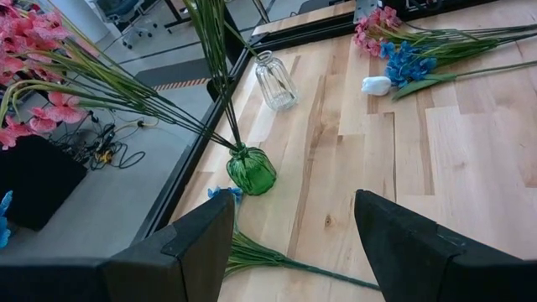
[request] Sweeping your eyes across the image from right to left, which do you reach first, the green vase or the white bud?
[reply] The white bud.
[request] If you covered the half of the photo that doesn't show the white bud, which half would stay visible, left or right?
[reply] Right.
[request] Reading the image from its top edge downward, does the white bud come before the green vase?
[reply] Yes.
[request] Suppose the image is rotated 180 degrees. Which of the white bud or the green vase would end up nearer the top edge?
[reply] The green vase.
